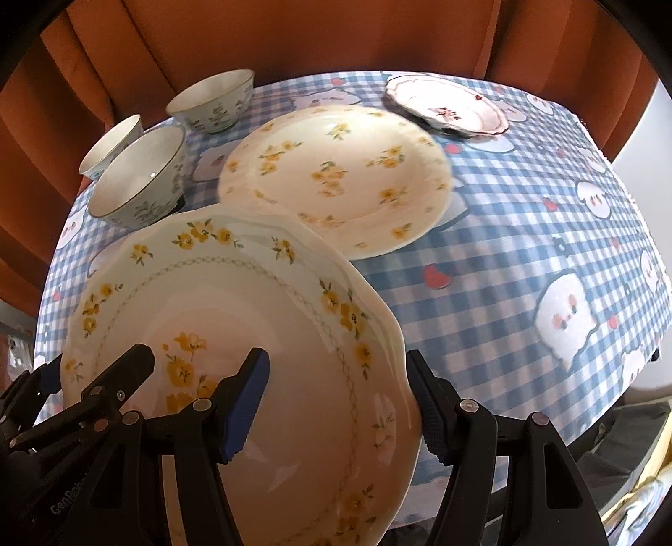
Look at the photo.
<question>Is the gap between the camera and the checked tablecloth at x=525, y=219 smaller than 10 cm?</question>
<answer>no</answer>
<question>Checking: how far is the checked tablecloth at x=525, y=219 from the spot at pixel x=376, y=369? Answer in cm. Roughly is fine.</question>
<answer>25 cm</answer>
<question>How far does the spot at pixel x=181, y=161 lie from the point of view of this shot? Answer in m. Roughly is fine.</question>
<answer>0.19 m</answer>
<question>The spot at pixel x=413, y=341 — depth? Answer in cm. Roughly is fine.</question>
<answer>18 cm</answer>
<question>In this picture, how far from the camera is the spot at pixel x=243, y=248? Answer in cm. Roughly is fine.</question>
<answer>12 cm</answer>
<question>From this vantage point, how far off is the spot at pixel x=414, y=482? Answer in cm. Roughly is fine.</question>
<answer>14 cm</answer>
